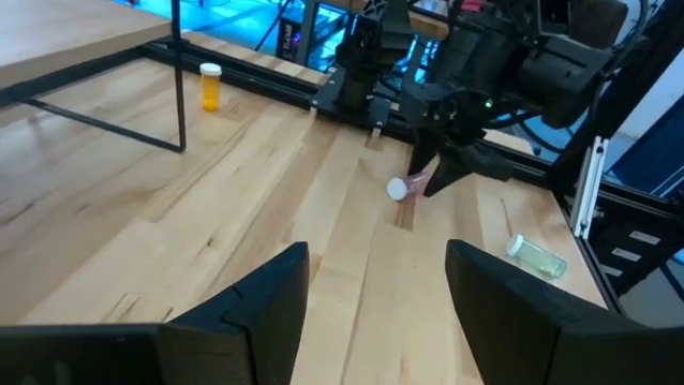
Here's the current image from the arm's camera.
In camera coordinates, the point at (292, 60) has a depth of 2478 mm.
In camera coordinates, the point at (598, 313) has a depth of 60 mm.
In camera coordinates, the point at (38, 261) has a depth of 267 mm.
